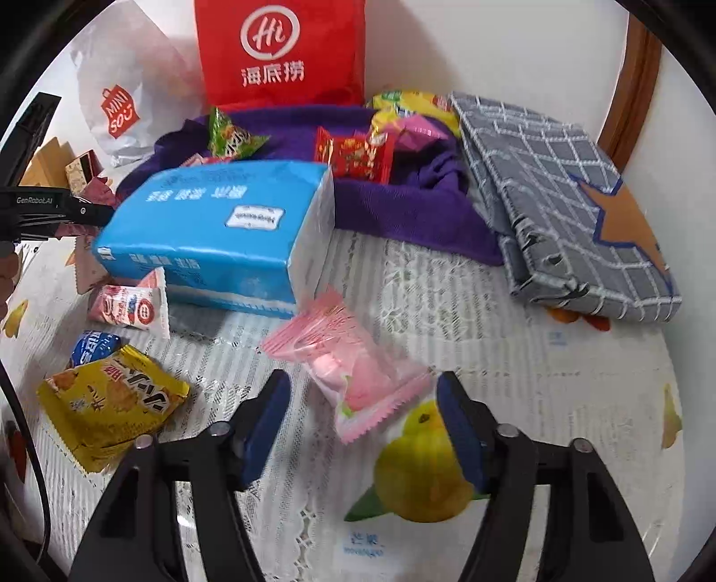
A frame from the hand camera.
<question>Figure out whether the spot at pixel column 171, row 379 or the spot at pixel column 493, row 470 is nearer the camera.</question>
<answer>The spot at pixel column 493, row 470</answer>
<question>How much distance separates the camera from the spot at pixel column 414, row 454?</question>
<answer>4.6 in</answer>
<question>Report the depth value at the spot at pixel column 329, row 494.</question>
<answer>4.0 in</answer>
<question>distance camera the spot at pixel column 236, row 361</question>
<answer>5.4 in</answer>
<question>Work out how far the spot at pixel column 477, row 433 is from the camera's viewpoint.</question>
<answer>2.8 in</answer>
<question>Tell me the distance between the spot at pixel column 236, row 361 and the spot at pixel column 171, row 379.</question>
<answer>1.7 in</answer>
